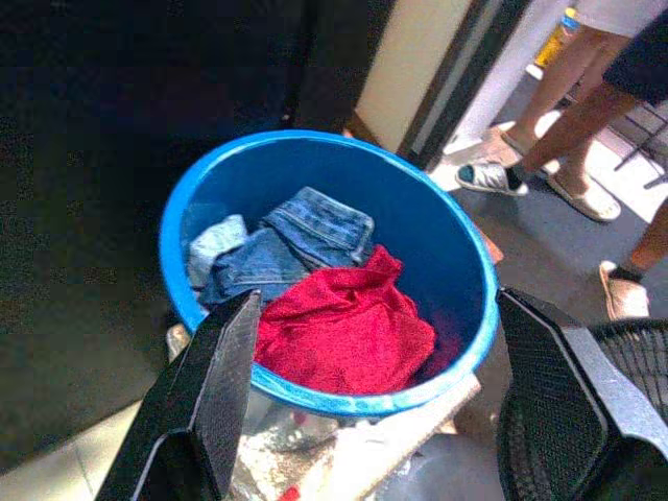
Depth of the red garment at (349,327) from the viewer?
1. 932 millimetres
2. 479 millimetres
2
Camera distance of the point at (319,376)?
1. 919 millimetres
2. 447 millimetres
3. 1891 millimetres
2
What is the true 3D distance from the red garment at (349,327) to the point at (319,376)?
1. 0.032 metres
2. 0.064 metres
2
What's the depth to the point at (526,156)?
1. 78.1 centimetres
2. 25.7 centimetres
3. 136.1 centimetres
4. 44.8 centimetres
3
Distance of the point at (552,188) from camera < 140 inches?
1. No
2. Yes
2
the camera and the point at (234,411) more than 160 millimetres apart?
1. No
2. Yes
1
